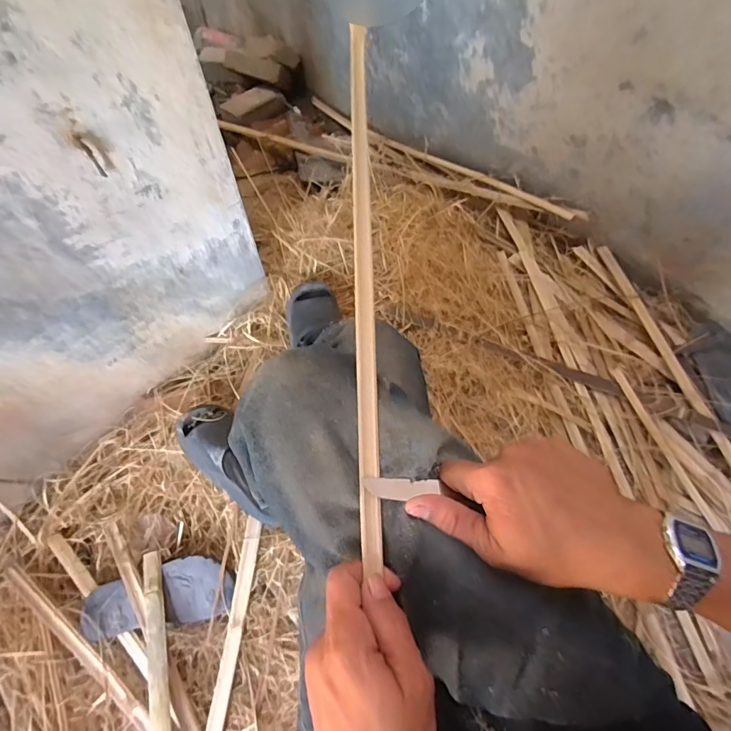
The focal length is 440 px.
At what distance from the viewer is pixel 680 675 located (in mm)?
684

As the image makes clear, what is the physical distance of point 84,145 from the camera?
1.796 ft

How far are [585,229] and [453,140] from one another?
1.458 feet

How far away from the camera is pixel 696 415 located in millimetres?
848

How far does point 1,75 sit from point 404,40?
3.396 ft

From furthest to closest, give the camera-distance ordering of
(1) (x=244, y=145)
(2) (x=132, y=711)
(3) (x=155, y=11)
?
(1) (x=244, y=145) → (2) (x=132, y=711) → (3) (x=155, y=11)

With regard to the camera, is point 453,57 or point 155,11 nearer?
point 155,11

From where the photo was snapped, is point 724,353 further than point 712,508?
Yes

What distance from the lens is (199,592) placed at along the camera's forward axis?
75.3 centimetres

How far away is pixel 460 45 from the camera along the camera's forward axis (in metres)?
1.053

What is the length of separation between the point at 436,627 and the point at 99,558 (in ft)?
2.442

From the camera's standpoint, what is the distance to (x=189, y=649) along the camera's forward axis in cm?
73.7

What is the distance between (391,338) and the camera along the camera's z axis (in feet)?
1.430

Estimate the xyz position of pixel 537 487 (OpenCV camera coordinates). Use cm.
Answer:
(10.9, 7.7, 27.8)

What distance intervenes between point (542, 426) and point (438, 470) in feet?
2.041

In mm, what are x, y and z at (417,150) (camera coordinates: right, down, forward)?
(156, -644, 1312)

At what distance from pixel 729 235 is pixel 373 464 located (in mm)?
962

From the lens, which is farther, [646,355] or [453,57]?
[453,57]

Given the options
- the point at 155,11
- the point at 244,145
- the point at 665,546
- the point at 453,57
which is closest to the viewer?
the point at 665,546

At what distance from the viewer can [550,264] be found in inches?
41.84

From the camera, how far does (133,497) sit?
83.1 cm

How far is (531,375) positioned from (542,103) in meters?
0.618

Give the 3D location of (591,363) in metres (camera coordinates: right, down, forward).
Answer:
(0.478, -0.005, 0.925)
